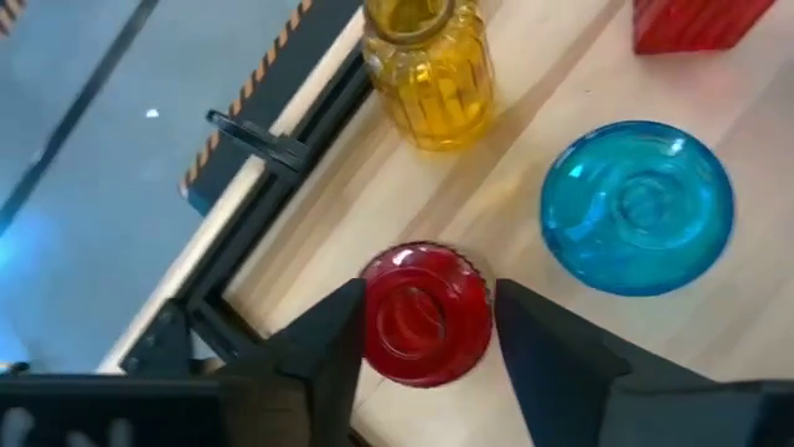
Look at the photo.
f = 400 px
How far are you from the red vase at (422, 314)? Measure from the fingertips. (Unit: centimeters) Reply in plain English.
Roughly 1.8 cm.
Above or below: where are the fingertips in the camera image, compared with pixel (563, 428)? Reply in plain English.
The fingertips appear above pixel (563, 428) in the camera image.
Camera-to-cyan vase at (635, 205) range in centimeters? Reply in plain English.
The depth is 14.3 cm.
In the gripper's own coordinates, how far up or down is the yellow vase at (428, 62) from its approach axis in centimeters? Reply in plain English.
Approximately 6.2 cm up.
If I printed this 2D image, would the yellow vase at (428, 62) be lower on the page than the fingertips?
No.
